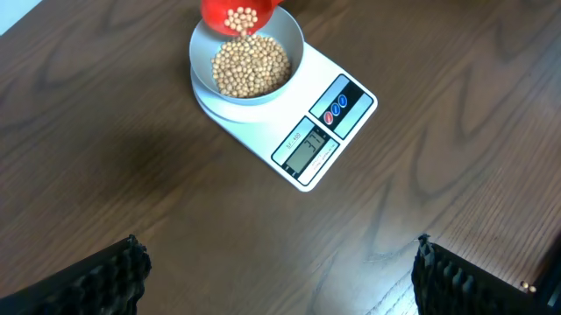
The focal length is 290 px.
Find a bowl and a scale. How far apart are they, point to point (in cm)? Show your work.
Bowl: pixel (281, 29), depth ≈ 32.5 cm
Scale: pixel (296, 129), depth ≈ 34.2 cm
Offset across the image ≈ 11.5 cm
Depth offset = 34.2 - 32.5 = 1.7 cm
Total distance = √(offset across the image² + depth offset²) = √(11.5² + 1.7²) = 11.6 cm
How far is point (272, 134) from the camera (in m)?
0.339
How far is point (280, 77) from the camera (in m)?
0.328
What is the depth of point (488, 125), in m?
0.368
